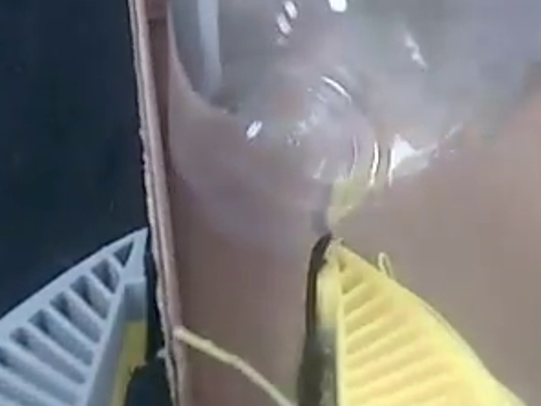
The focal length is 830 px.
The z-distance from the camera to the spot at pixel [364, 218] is 16.4 cm.
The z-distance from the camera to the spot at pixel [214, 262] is 15.4 cm.
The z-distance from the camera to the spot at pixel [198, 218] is 15.5 cm.
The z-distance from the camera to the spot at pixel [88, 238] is 15.7 cm.
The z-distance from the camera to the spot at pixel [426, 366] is 10.3 cm.
